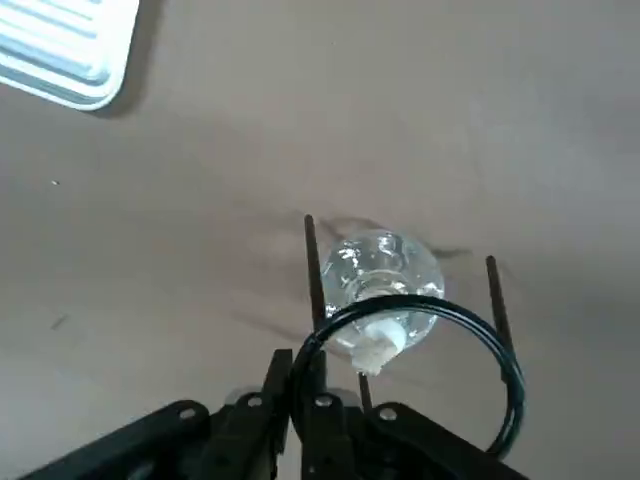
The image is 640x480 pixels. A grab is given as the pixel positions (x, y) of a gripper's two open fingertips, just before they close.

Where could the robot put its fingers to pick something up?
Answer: [[291, 244], [332, 239]]

